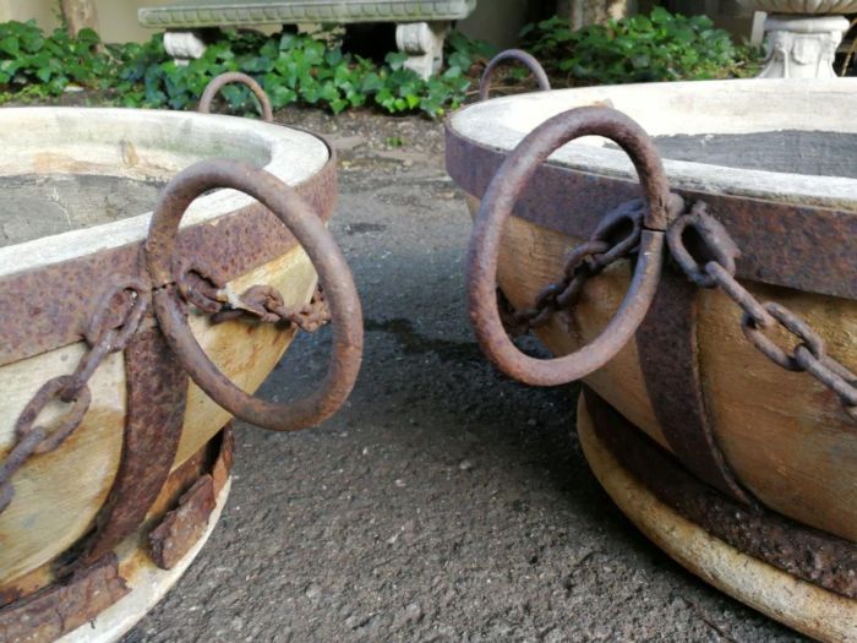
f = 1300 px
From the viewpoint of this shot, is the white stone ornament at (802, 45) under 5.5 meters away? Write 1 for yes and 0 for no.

1

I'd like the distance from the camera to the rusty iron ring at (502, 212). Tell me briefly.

Roughly 0.86 meters.

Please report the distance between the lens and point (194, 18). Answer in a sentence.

I'd estimate 3.13 meters.

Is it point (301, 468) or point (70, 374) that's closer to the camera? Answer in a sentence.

Pretty sure it's point (70, 374).

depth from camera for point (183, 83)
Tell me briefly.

3.14 meters, roughly.

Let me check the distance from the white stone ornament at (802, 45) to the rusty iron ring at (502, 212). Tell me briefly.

Straight line: 2.02 meters.

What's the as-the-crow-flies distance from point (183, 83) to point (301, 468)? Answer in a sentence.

They're about 1.99 meters apart.

